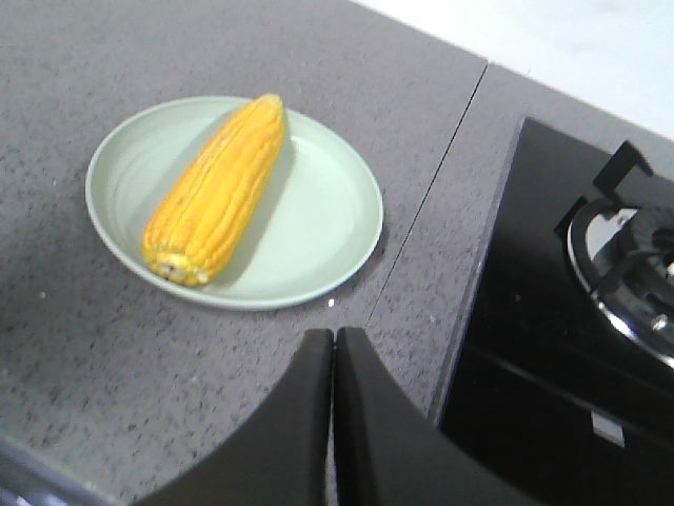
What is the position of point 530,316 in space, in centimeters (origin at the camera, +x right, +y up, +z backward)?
(13.3, -5.4, -36.0)

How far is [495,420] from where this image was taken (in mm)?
299

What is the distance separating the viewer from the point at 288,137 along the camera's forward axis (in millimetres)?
414

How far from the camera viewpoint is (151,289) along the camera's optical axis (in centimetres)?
30.1

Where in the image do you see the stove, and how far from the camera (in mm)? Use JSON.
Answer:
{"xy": [590, 273], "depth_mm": 396}

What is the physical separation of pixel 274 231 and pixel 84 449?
16.6cm

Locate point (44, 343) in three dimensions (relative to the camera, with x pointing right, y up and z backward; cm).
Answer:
(-14.7, -5.3, -26.6)

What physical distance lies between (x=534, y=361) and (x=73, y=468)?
0.872ft

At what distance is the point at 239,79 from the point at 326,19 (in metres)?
0.176

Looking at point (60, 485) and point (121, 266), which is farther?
point (121, 266)

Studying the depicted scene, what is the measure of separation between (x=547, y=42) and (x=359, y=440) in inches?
24.74

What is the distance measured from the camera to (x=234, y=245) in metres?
0.317

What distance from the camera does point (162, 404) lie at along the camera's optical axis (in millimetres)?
260

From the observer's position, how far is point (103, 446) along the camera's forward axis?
0.242 m

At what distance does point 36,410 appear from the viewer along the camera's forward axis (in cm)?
24.5

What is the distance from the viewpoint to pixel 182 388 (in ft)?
0.878

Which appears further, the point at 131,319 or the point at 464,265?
the point at 464,265
